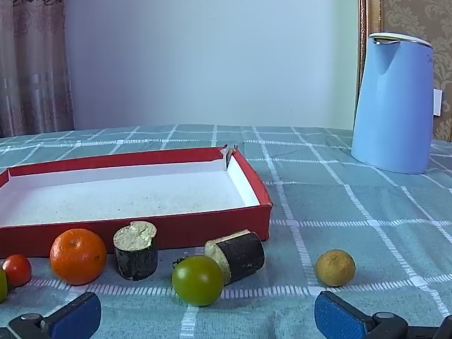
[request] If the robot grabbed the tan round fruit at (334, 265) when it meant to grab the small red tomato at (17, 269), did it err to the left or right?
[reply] right
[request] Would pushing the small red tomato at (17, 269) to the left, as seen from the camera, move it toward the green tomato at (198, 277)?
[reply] no
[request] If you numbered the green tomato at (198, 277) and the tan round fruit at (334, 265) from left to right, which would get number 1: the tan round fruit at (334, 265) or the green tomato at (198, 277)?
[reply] the green tomato
